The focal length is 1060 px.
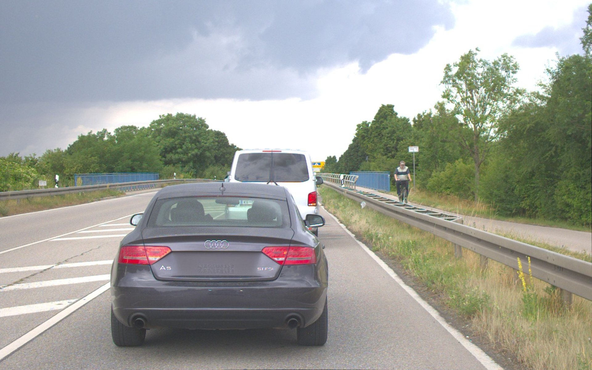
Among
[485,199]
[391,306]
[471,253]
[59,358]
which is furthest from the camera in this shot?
[485,199]

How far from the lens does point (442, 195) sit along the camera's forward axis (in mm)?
49497

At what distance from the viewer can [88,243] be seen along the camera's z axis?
70.3 feet

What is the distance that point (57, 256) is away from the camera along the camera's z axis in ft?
60.7

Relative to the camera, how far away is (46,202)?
132 ft

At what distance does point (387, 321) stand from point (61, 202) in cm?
3329

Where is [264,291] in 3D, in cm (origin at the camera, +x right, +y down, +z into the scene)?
(-23, 83, 802)

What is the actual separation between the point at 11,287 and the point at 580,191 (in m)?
20.7

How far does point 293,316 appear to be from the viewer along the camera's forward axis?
801 centimetres

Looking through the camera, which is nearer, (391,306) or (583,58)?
(391,306)

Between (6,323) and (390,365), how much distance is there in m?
4.18

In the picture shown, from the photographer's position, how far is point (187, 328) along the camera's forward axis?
8052 millimetres

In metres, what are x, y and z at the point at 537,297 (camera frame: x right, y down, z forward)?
(2.17, 1.03, 9.39)

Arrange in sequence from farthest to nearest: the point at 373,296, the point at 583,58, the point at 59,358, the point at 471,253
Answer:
the point at 583,58, the point at 471,253, the point at 373,296, the point at 59,358

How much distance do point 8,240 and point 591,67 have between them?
1453 cm

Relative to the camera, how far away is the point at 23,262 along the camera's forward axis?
1728 centimetres

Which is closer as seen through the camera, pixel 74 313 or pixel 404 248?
pixel 74 313

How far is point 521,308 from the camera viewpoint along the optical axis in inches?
389

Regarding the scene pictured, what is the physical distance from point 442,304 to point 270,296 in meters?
4.59

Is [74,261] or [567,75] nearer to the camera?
[74,261]

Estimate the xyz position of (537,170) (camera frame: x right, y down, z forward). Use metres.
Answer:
(7.29, -0.32, 31.60)

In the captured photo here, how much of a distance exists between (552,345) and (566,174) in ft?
77.3

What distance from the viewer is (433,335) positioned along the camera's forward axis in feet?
32.1
